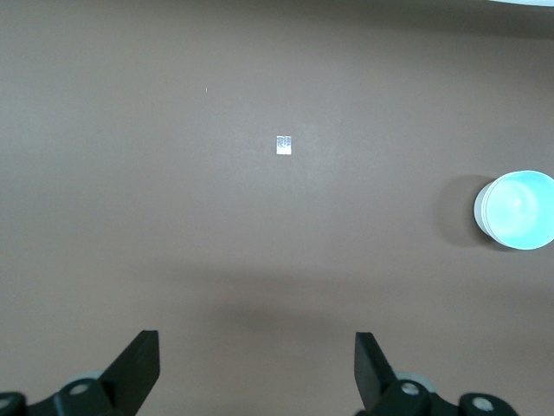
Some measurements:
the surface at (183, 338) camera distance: 57.6 cm.
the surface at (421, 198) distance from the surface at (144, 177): 46.7 cm.
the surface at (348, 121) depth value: 55.5 cm.
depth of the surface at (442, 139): 55.2 cm.
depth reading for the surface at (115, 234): 57.3 cm.
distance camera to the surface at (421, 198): 55.6 cm.
